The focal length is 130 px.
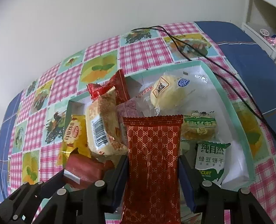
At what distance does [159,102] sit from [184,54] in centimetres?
17.0

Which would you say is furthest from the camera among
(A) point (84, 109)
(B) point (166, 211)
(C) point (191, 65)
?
(A) point (84, 109)

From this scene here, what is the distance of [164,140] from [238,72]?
0.251m

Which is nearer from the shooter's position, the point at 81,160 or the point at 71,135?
the point at 81,160

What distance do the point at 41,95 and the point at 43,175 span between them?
0.276 meters

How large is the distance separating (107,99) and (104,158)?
0.078 metres

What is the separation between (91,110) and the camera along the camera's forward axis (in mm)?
175

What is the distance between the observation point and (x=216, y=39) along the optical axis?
0.289 metres

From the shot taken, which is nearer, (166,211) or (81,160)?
(166,211)

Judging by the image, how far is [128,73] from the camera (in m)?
0.292

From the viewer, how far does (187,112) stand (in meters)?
0.209

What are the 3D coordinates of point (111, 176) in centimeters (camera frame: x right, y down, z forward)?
(-2.1, 4.7, 8.7)

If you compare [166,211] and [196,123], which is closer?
[166,211]

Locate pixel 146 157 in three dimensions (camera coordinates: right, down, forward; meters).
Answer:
(0.008, 0.041, 0.114)

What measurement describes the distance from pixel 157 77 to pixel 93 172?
20.0cm

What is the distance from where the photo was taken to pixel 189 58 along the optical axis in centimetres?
26.7

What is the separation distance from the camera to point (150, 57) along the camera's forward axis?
297 mm

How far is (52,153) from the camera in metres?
0.252

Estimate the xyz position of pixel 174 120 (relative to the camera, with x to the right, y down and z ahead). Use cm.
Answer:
(3.5, 0.8, 12.5)

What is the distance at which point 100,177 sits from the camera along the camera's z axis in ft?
0.404

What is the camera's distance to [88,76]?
1.080 ft

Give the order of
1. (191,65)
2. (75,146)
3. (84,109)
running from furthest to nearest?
(84,109) > (191,65) > (75,146)

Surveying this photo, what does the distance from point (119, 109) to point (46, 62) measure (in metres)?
0.476
